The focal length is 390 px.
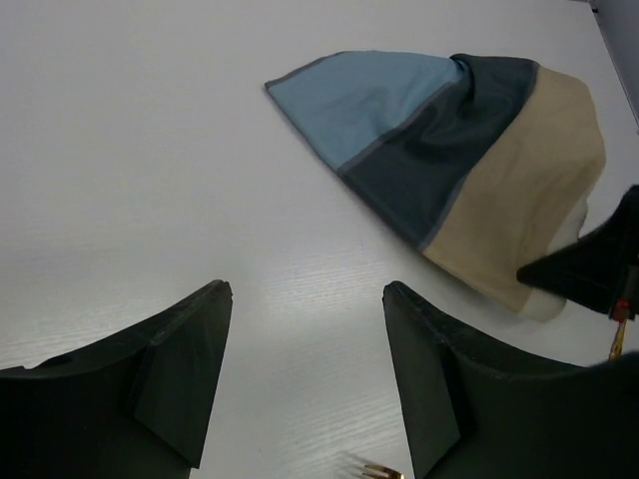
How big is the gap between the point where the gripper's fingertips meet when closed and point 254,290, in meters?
0.21

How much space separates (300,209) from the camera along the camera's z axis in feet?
1.25

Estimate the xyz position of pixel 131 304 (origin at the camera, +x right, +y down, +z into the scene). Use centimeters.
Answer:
(-15.2, 4.8, 31.0)

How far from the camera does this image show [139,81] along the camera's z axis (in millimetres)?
359

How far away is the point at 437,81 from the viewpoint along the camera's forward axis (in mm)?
453

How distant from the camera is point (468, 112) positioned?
17.55 inches

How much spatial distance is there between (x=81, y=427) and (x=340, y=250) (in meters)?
0.33

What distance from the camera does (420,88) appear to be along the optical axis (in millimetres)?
446

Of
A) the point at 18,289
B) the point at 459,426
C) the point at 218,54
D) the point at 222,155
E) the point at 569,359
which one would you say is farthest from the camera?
the point at 569,359

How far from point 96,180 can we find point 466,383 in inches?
13.52

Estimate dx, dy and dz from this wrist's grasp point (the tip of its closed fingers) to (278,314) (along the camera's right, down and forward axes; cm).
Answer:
(-3.4, 4.6, 19.9)

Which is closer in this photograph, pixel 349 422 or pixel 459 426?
pixel 459 426

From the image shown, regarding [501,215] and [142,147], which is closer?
[142,147]

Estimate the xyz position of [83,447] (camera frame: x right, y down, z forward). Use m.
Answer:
(-0.039, 0.033, 0.063)

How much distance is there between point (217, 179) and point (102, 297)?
0.457 ft

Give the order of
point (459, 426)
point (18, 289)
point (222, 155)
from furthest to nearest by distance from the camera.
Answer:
point (222, 155), point (18, 289), point (459, 426)

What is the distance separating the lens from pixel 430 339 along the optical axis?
0.09 meters

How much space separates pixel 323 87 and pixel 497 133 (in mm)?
197

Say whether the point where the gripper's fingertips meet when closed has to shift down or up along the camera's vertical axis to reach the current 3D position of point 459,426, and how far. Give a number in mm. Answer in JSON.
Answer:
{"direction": "down", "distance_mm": 17}

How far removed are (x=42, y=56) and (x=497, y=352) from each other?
0.42 m

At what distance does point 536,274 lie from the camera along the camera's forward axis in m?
0.36

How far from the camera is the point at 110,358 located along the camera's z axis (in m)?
0.08

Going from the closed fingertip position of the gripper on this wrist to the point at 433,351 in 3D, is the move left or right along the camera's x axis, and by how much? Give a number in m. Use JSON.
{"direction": "right", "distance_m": 0.031}

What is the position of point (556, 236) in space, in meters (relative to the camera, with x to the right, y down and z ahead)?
(0.217, -0.009, 0.359)

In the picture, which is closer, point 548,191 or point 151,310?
point 151,310

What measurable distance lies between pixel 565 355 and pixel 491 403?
478 mm

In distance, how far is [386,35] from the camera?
0.48 m
